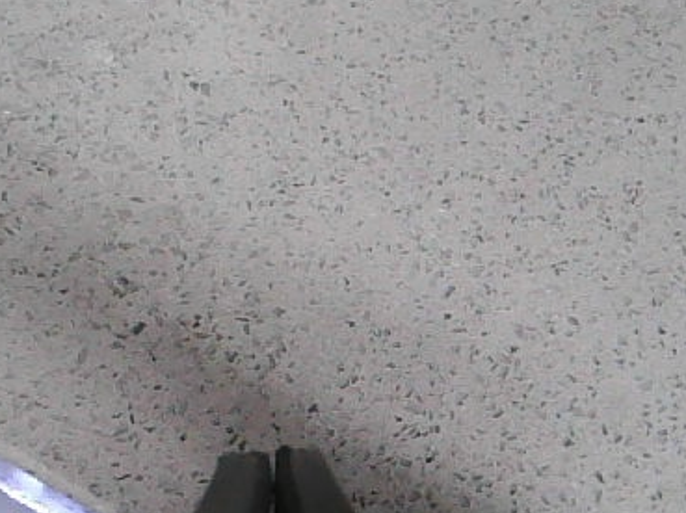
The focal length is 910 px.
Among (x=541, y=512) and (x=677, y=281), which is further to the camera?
(x=677, y=281)

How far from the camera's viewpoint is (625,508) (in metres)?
0.216

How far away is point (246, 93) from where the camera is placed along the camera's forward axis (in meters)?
0.267

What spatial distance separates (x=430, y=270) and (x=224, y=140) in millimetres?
68

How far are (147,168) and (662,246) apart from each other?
0.142 metres

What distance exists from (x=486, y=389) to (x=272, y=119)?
97 mm

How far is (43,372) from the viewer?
0.210 metres

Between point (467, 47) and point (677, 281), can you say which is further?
point (467, 47)

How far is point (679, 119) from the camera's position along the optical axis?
28.9cm

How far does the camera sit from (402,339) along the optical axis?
0.755ft

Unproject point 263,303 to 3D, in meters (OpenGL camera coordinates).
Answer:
(-0.020, -0.012, -0.229)

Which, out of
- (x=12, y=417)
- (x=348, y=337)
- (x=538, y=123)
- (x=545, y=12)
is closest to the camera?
(x=12, y=417)

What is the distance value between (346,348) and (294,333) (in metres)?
0.013

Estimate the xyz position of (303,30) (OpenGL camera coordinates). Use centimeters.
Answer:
(-1.2, 6.9, -28.5)

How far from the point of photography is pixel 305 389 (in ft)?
0.717

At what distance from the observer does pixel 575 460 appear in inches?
8.67

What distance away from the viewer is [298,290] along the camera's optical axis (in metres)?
0.233

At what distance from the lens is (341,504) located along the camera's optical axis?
0.311 feet

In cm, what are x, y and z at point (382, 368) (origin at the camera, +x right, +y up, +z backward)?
(1.0, -2.8, -22.5)

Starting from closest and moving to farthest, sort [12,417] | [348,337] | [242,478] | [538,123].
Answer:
[242,478], [12,417], [348,337], [538,123]

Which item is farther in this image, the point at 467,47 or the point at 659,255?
the point at 467,47

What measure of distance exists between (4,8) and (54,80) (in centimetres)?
3.2

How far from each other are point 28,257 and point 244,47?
0.095m
